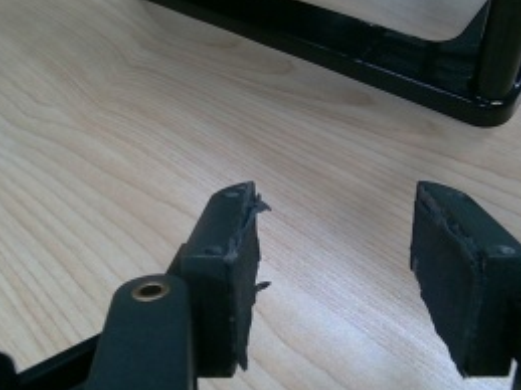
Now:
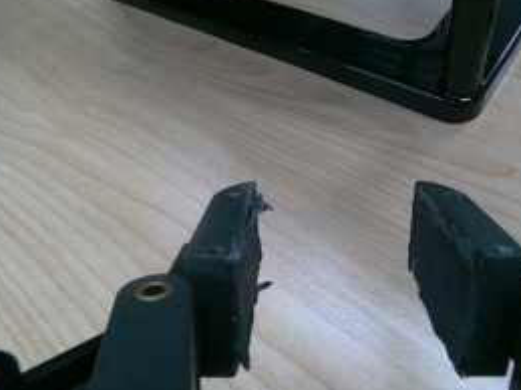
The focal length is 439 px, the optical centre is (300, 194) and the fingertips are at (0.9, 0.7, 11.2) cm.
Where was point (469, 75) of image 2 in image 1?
[502, 78]
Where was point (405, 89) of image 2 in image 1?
[434, 91]
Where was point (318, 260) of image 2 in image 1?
[345, 264]
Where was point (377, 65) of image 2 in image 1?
[404, 66]
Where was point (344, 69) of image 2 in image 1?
[370, 69]
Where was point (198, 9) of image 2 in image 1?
[219, 5]
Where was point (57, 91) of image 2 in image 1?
[77, 87]
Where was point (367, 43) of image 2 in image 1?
[393, 43]
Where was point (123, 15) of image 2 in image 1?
[144, 10]
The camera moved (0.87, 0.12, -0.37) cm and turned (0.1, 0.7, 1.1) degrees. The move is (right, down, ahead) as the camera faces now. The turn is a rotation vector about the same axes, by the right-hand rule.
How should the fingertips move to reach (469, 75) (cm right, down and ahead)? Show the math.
In image 1: (502, 78)
Lens distortion: small
With the camera's turn undone = (502, 78) rotated by (-0.1, -0.7, -1.1) degrees = (493, 76)
Shift in x = 493 - 469 = 24 px
Pixels from centre = 493 - 300 = 193 px
Depth = (focal length * move right - pixels from centre * move ahead) / shift = (439 * 0.87 - 193 * (-0.37)) / 24 = (381.93 - (-71.41)) / 24 = 453.34 / 24 = 18.9 cm
Right of the camera = (x - centre x) * depth / focal length = (469 - 300) * 18.9 / 439 = 7.3 cm
Down from the camera = (y - centre y) * depth / focal length = (75 - 194) * 18.9 / 439 = -5.1 cm
From the fingertips = (right, down, depth) - fingertips = (7.3, -5.1, 18.9) - (0.9, 0.7, 11.2) = (6.4, -5.8, 7.7) cm
If I closed now, would that point be between the fingertips? no
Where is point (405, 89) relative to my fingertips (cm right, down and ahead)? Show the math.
In image 1: (434, 91)
Lens distortion: small
With the camera's turn undone = (434, 91) rotated by (-0.1, -0.7, -1.1) degrees = (426, 90)
Shift in x = 426 - 405 = 21 px
Pixels from centre = 426 - 300 = 126 px
Depth = (focal length * move right - pixels from centre * move ahead) / shift = (439 * 0.87 - 126 * (-0.37)) / 21 = (381.93 - (-46.62)) / 21 = 428.55 / 21 = 20.4 cm
Right of the camera = (x - centre x) * depth / focal length = (405 - 300) * 20.4 / 439 = 4.9 cm
Down from the camera = (y - centre y) * depth / focal length = (89 - 194) * 20.4 / 439 = -4.9 cm
From the fingertips = (right, down, depth) - fingertips = (4.9, -4.9, 20.4) - (0.9, 0.7, 11.2) = (4.0, -5.6, 9.2) cm
If I closed now, would that point be between the fingertips? no
